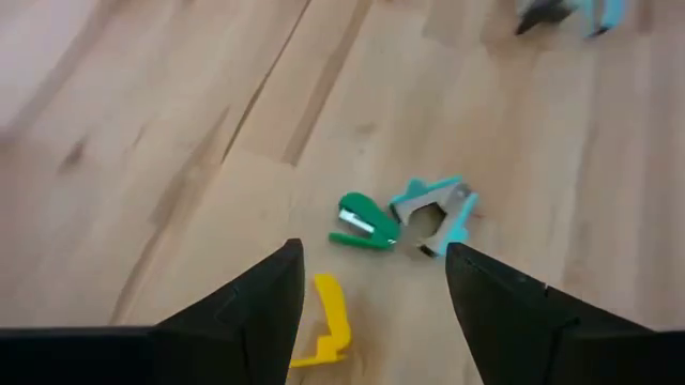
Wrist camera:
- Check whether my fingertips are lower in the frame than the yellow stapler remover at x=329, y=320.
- No.
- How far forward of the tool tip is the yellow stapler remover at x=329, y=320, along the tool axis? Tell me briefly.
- Something like 7.5 cm.
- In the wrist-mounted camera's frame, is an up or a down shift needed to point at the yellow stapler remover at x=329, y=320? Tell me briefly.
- Down, in its own frame.
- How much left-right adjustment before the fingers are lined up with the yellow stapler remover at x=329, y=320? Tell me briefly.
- 2.0 cm left, more or less.
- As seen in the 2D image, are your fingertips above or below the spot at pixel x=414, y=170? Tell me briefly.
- The fingertips appear below the spot at pixel x=414, y=170 in the 2D image.
